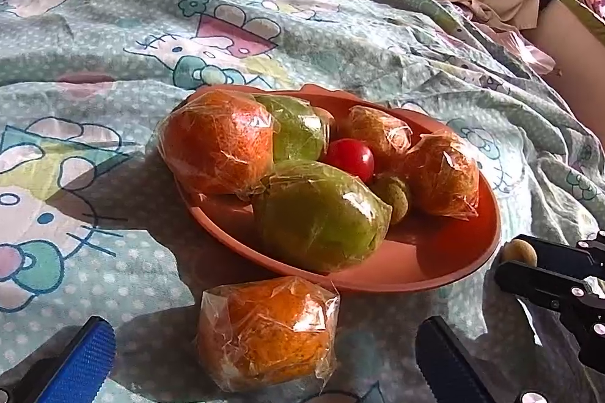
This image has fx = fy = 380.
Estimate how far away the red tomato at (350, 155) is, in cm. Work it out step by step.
Real span ≈ 2.3 cm
Edge pixels: (329, 145), (374, 168)
Span in the image = sqrt((374 - 329)^2 + (168 - 145)^2) = 51 px
Depth = focal length * real span / span in the image = 380 * 2.3 / 51 = 17.1 cm
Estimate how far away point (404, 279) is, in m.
0.146
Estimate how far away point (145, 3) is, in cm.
23.6
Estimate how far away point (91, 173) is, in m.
0.154
